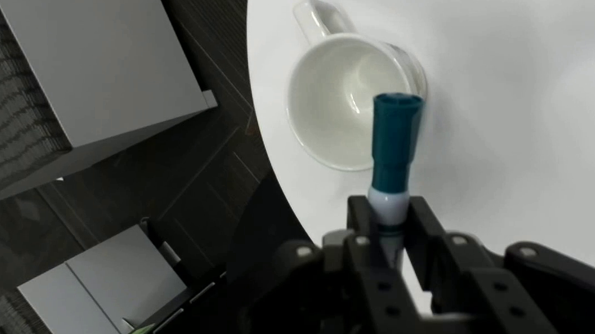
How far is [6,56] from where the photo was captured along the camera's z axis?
2.723ft

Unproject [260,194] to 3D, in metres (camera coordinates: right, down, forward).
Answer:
(-0.069, 0.053, 0.784)

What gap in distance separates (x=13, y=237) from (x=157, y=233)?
1.043 metres

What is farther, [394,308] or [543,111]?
[543,111]

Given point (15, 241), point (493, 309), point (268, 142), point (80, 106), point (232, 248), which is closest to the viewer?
point (493, 309)

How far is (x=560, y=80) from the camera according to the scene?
290mm

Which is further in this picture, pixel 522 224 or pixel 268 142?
pixel 268 142

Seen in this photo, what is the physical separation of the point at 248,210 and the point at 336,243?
2.250 ft

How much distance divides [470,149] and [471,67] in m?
0.066

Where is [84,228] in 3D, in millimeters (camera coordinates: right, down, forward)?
(-939, 274, 1841)

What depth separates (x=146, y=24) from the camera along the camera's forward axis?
1.142m

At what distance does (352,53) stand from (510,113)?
131mm

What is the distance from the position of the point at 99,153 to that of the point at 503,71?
3.914 ft

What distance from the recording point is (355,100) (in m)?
0.354

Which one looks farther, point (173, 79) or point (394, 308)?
point (173, 79)

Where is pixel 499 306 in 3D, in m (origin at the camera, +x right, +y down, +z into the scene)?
(0.044, 0.031, 0.088)

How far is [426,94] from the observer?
0.336 metres

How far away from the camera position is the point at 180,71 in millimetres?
1203

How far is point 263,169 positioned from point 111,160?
0.689 m

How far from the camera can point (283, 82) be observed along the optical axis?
395 mm

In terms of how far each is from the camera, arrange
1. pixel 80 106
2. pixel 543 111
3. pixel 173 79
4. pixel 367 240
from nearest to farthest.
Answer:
pixel 367 240 → pixel 543 111 → pixel 80 106 → pixel 173 79

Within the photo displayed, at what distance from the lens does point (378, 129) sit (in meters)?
0.150

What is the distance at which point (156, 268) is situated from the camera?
1.486 meters
